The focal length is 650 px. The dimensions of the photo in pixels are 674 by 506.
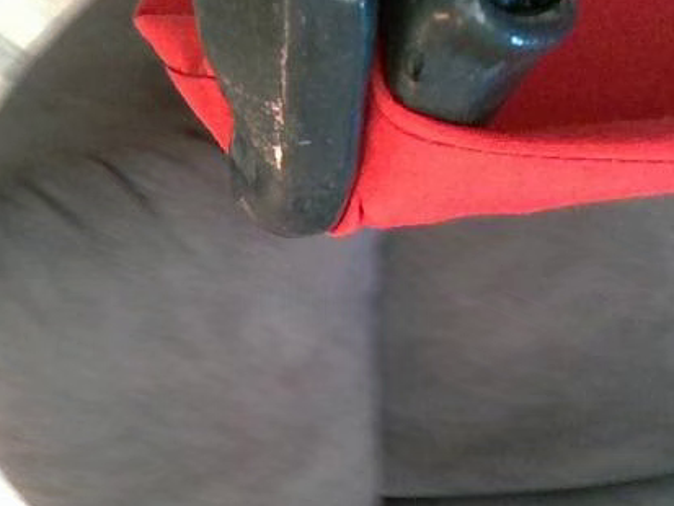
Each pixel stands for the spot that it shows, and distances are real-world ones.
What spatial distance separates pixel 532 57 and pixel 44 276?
280 mm

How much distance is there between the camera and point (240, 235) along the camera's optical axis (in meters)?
0.320

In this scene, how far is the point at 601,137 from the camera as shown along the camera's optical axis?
0.229 feet

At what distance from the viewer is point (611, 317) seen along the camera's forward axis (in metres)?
0.503

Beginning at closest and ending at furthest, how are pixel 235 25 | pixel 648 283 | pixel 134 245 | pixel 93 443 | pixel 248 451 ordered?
pixel 235 25, pixel 134 245, pixel 93 443, pixel 248 451, pixel 648 283

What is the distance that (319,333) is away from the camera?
0.383m

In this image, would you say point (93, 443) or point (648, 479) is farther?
point (648, 479)

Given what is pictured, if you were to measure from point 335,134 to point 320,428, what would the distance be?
41.4 cm

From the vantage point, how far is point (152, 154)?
31.4 cm

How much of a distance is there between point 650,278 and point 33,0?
0.712 meters

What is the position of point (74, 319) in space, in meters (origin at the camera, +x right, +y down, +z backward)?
(-0.124, 0.031, -0.303)

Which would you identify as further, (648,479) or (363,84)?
(648,479)

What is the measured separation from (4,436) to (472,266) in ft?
1.046

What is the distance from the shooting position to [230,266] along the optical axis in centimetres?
32.2

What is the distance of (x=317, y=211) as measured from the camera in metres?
0.079

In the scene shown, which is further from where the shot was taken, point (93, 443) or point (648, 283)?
point (648, 283)

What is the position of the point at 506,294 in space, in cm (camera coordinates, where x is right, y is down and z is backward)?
(12.7, 3.2, -48.2)

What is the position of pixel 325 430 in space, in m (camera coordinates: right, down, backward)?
(-0.008, 0.127, -0.461)

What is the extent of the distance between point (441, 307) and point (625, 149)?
428mm

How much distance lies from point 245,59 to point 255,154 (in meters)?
0.013

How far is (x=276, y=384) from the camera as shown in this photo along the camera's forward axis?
0.386 m

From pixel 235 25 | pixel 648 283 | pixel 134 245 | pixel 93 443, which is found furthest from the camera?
pixel 648 283

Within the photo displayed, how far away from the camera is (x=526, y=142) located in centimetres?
6.8
